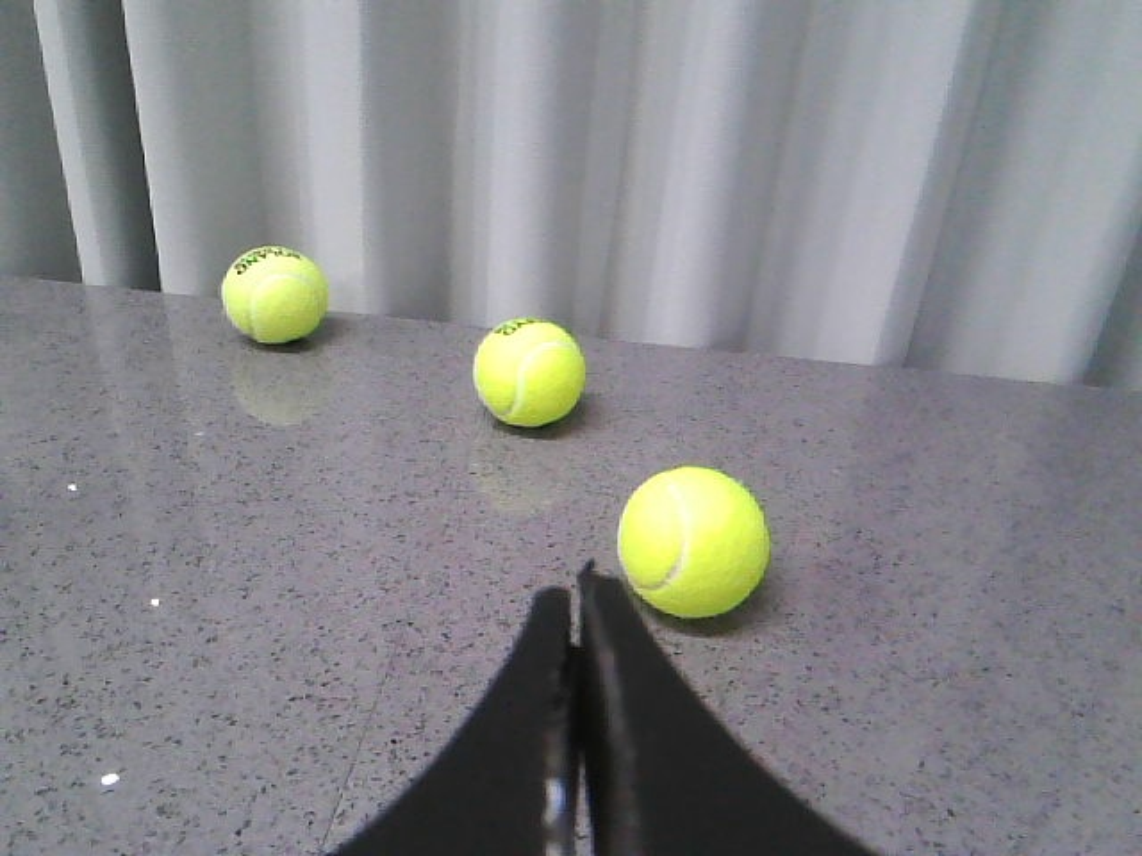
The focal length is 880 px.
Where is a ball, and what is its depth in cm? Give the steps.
Location: (691, 526)
Edge pixels: (674, 469), (711, 616)
Span in pixels = √((711 − 674)² + (616 − 469)²) = 152 px
True span ≈ 6.5 cm
Depth = focal length × true span ÷ span in pixels = 880 × 6.5 ÷ 152 = 37.6 cm
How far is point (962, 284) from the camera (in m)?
0.674
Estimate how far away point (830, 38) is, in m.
0.600
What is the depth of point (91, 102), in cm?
63.8
